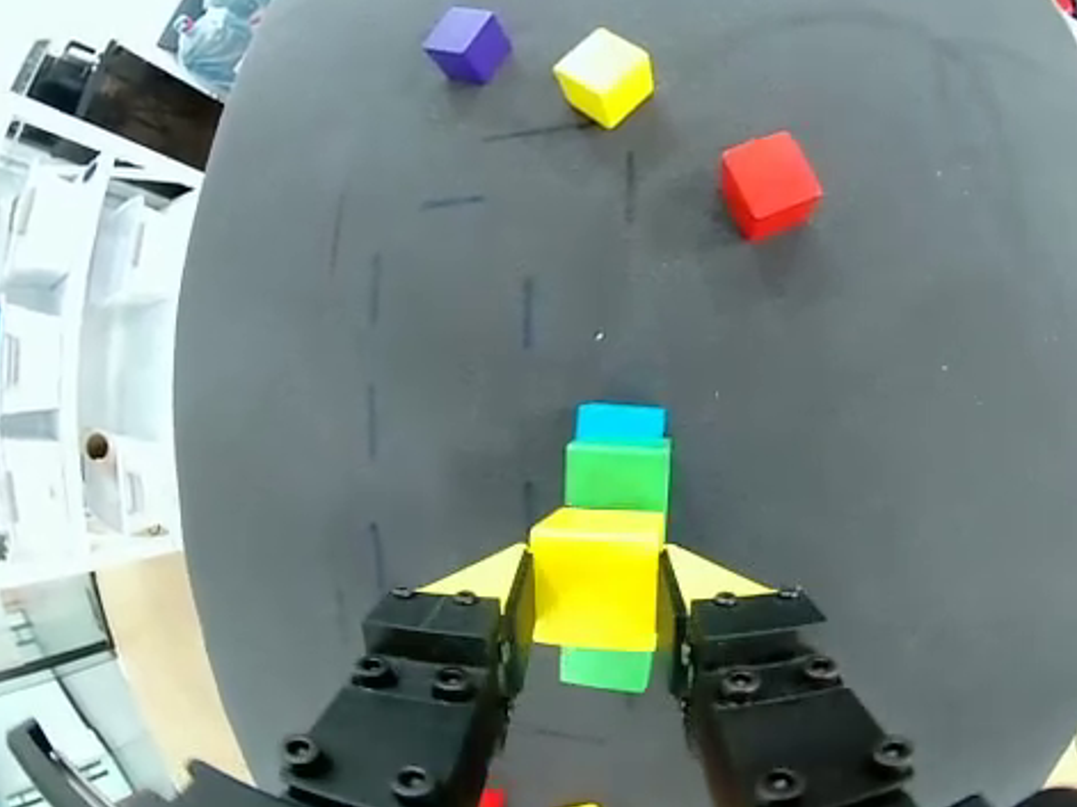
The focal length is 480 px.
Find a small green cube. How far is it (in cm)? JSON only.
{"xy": [609, 474], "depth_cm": 13.8}
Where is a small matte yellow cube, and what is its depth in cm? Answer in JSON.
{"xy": [604, 74], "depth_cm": 17.6}
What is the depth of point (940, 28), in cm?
17.2
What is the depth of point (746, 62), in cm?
19.5
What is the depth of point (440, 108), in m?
0.226
